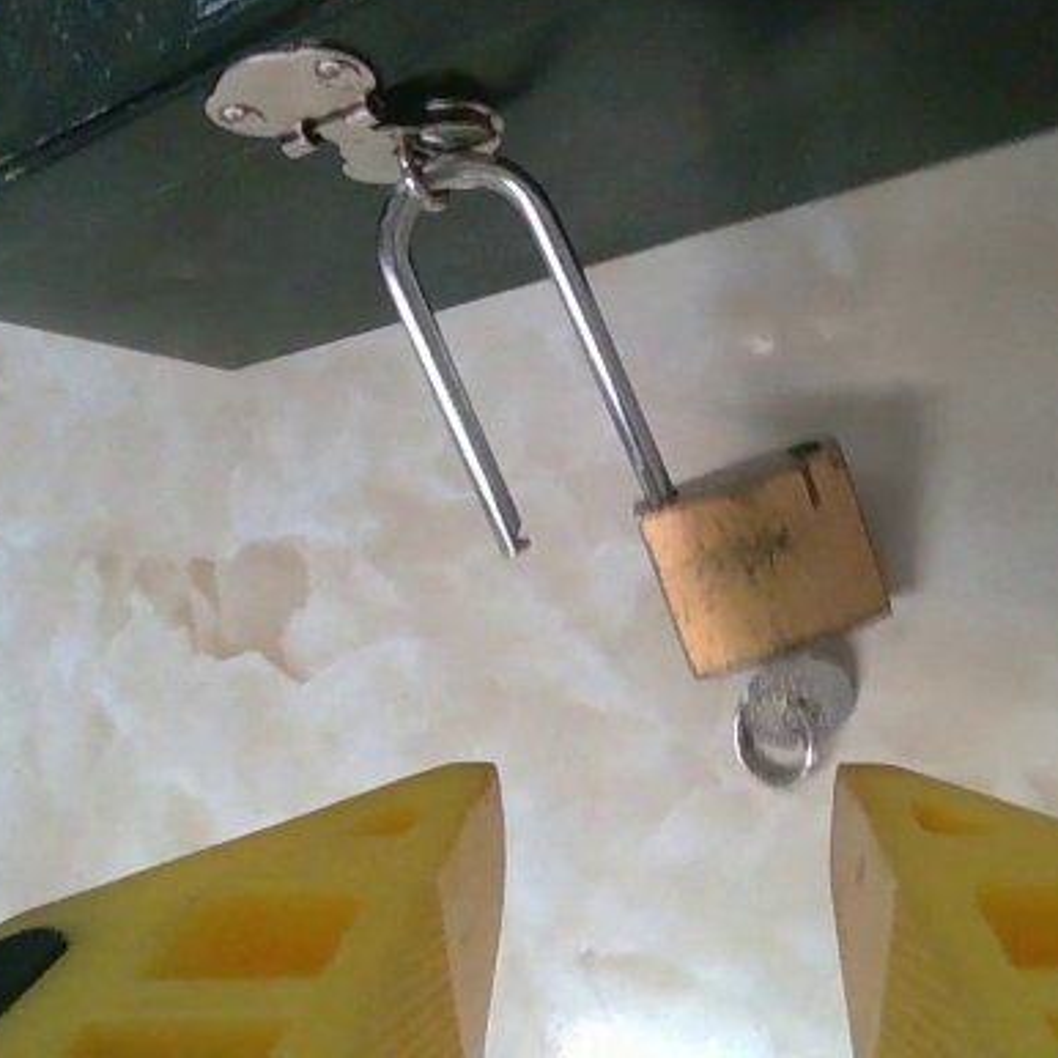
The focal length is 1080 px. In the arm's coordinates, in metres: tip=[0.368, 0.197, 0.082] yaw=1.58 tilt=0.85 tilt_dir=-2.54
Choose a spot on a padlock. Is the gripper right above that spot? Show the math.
Padlock: at (760, 549)
Going straight down, the gripper lands at: (931, 755)
Gap right in the picture ≈ -0.015 m
Gap up in the picture ≈ 0.028 m
Picture right, in the arm's axes = (cos(yaw), sin(yaw)) = (cos(1.58), sin(1.58)) = (-0.009, 1.000)
Picture up, in the arm's axes = (-sin(yaw), cos(yaw)) = (-1.000, -0.009)
Move = gap right * picture right + gap up * picture up = -0.015 * (-0.009, 1.000) + 0.028 * (-1.000, -0.009) = (-0.028, -0.015) m
Goal = tip + move = (0.368, 0.197) + (-0.028, -0.015) = (0.340, 0.182) m
Distance to move = sqrt((-0.028)^2 + (-0.015)^2) = 0.032 m
Lined up (within 0.02 m)? 0.032 >= 0.02, so no
